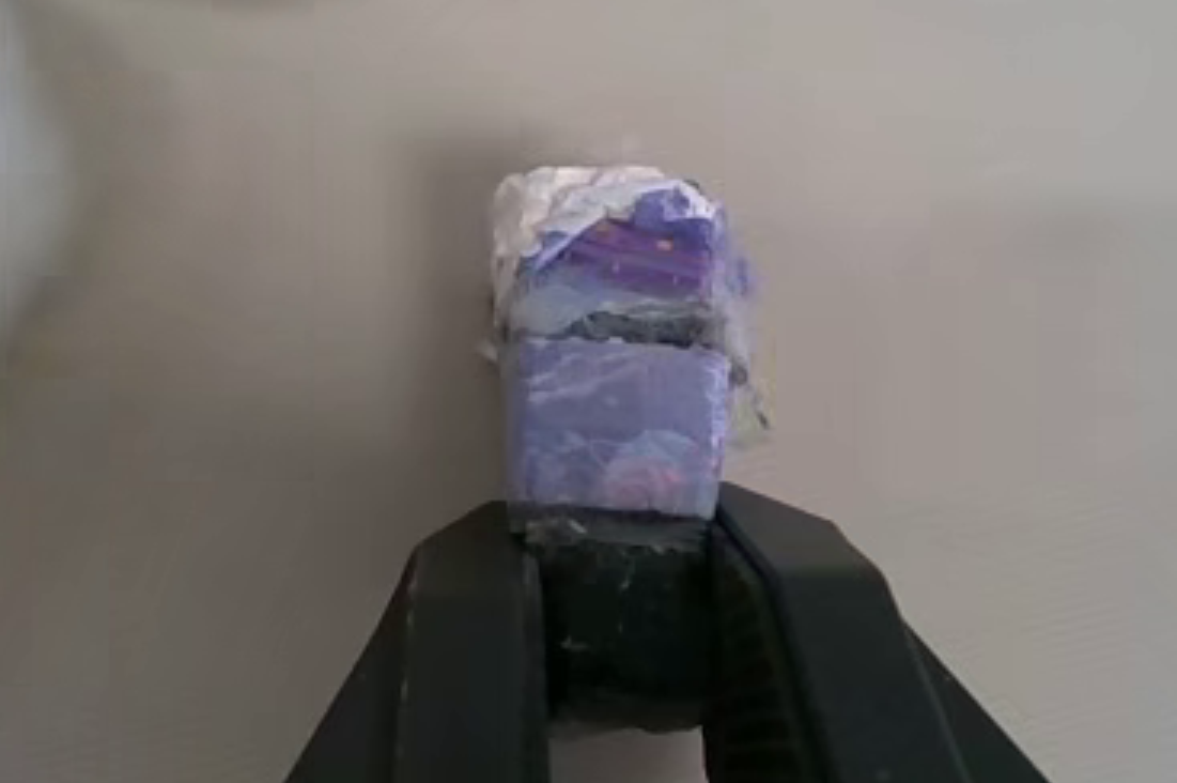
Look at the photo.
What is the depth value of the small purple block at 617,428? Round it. 9 cm
